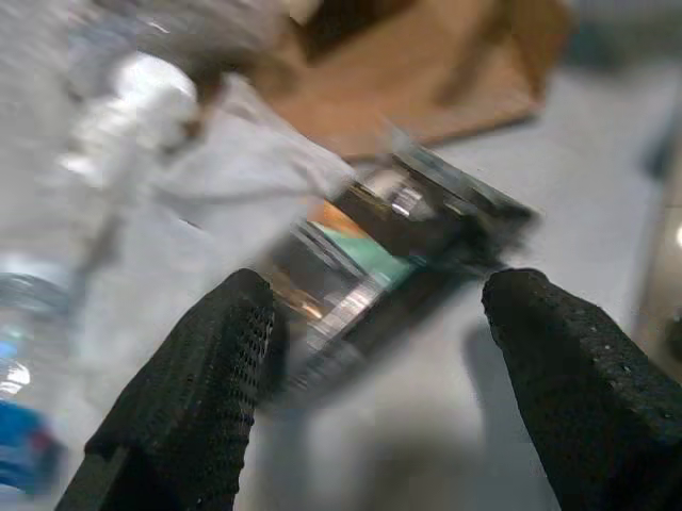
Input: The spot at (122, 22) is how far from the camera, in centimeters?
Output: 18.0 centimeters.
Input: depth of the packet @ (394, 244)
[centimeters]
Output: 11.6 centimeters.
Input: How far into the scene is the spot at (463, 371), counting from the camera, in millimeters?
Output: 114 millimeters.
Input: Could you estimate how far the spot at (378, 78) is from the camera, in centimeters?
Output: 18.1 centimeters.
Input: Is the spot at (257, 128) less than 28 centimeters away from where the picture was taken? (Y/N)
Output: Y.
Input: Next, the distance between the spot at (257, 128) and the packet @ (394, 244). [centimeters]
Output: 8.3 centimeters.
